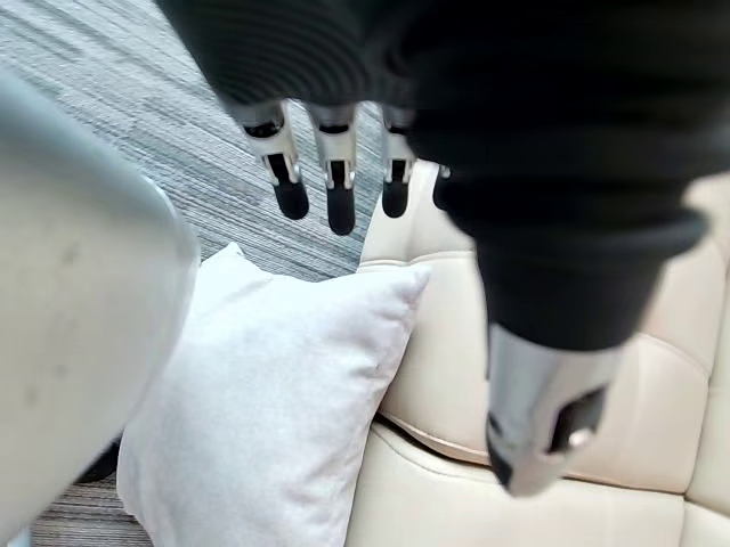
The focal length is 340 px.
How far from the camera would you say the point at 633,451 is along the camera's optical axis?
45.6 cm

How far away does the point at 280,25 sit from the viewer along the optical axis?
60 mm

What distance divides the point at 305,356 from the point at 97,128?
0.473 m

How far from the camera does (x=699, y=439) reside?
59.0 centimetres

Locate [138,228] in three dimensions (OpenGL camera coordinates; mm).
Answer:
(-111, 26, -161)

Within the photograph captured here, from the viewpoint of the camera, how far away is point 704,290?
576mm

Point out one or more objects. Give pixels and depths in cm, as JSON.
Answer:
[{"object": "white cushion", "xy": [262, 399], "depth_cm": 31.0}]

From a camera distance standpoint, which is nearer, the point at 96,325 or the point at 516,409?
the point at 516,409

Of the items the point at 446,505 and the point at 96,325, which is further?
the point at 446,505

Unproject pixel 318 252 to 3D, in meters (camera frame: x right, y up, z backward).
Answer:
(-0.112, 0.063, -0.672)

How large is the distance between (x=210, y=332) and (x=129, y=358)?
210 mm

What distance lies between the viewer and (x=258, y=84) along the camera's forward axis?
0.250 feet

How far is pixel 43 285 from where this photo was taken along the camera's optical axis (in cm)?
11.7

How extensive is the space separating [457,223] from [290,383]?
27.4 cm

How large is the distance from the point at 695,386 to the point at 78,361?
78.5 centimetres

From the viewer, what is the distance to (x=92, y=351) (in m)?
0.142

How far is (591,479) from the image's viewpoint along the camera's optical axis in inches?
16.07

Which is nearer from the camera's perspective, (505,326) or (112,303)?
(505,326)
